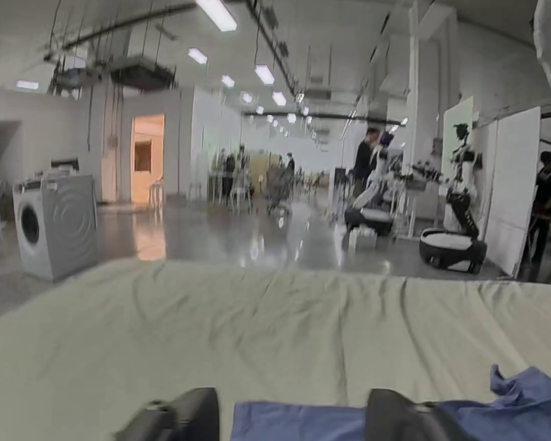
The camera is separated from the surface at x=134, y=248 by 3.19 m.
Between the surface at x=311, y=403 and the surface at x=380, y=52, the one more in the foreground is the surface at x=311, y=403.
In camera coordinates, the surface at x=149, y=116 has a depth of 6.91 m.
